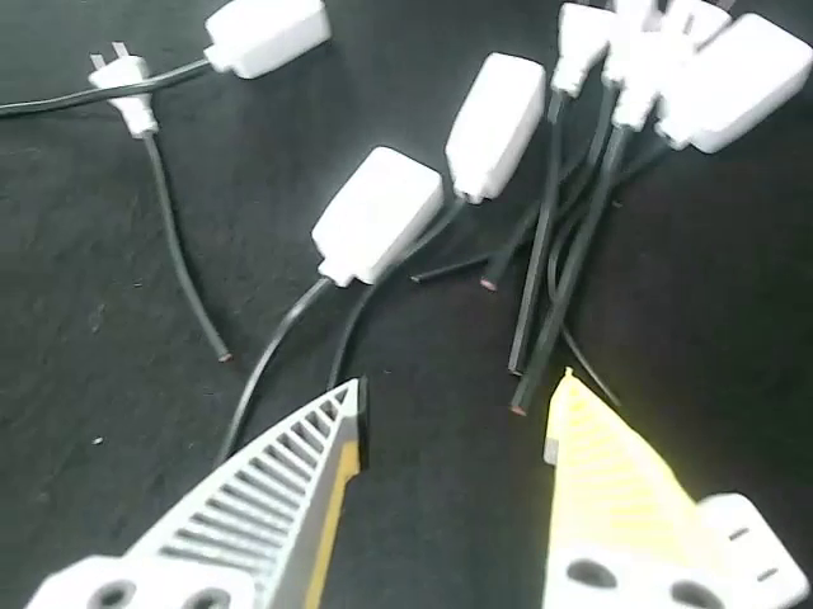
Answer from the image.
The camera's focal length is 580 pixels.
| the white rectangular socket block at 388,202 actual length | 5.2 cm. |
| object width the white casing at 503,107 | 2.9 cm. |
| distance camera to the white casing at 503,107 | 20.6 cm. |
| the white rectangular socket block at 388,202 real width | 3.1 cm. |
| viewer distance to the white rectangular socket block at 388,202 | 20.2 cm. |
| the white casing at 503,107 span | 5.3 cm. |
